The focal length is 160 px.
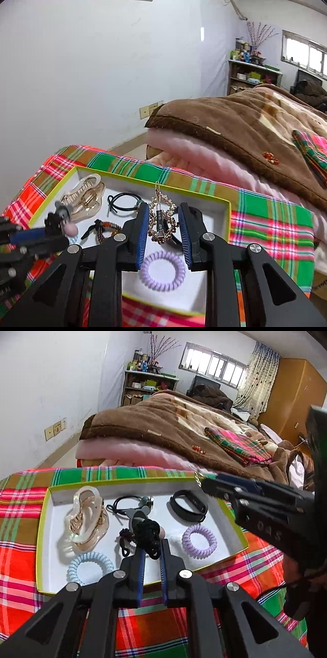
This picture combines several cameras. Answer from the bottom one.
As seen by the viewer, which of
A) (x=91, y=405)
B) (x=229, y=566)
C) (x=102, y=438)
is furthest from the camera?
(x=91, y=405)

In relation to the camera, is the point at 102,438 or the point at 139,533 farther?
the point at 102,438

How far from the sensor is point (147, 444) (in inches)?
15.99

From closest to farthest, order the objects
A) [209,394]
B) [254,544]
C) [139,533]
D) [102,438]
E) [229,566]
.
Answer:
1. [139,533]
2. [229,566]
3. [254,544]
4. [102,438]
5. [209,394]

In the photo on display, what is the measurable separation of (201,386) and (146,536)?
237.4cm

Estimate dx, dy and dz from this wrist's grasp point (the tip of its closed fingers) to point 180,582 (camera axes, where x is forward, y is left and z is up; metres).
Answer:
(-0.056, -0.020, -0.002)

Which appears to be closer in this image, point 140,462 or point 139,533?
point 139,533

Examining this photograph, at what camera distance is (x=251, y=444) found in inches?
31.25

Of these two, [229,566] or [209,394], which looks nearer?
[229,566]

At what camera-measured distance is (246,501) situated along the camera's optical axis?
0.11 m

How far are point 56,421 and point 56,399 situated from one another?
0.569ft

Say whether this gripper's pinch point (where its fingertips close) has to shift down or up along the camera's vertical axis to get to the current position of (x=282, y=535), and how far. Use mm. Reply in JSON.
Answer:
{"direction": "up", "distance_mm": 18}

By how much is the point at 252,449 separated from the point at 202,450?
442mm

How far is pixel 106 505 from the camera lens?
0.22 meters

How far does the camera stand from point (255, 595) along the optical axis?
0.562 ft

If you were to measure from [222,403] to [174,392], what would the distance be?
0.93 metres

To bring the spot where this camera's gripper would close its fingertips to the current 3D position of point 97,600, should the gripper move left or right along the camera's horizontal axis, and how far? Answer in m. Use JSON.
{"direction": "left", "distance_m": 0.017}

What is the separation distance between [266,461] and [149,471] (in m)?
0.77

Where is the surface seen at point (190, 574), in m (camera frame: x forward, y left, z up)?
(0.074, -0.015, -0.043)

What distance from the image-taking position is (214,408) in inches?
58.21

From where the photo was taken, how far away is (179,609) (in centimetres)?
14.4

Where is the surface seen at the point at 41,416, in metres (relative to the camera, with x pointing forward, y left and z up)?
(0.651, 0.747, 0.515)

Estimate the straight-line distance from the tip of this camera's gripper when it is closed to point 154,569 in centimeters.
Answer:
6.9

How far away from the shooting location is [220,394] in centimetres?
183.9

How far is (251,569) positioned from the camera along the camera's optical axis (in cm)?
20.5

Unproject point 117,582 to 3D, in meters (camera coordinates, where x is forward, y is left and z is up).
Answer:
(0.067, 0.023, -0.044)

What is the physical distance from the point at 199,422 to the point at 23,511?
865mm
